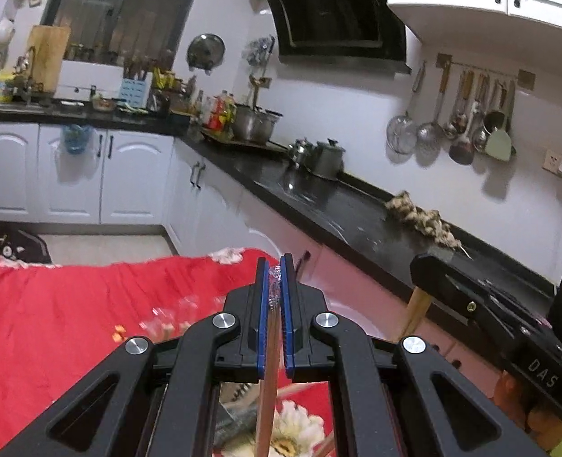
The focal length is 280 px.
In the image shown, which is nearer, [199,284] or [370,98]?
[199,284]

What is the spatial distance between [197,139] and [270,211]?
0.71m

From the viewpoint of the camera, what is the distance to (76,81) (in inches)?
51.74

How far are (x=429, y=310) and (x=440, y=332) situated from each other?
57 millimetres

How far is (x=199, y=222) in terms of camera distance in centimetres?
123.4

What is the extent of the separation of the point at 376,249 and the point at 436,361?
0.56 meters

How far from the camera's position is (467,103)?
2.573 feet

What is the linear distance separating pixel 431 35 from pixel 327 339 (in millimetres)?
1198

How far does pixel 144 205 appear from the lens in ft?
5.10

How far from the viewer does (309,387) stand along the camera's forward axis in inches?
15.75

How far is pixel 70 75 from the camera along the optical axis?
126.9 centimetres

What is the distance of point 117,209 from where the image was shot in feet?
4.81

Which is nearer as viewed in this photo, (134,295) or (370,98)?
(134,295)

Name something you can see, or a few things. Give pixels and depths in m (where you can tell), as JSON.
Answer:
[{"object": "basket", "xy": [236, 421], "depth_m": 0.240}, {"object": "red floral cloth", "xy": [44, 320], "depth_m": 0.311}, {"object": "black counter", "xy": [343, 202]}]

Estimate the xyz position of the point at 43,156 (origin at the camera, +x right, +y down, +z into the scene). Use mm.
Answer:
(-1251, -341, 1035)

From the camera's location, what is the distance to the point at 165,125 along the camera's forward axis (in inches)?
56.62

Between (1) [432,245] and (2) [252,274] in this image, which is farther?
(1) [432,245]

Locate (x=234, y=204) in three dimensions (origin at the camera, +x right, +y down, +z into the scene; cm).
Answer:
(-16.4, -8.4, 98.3)
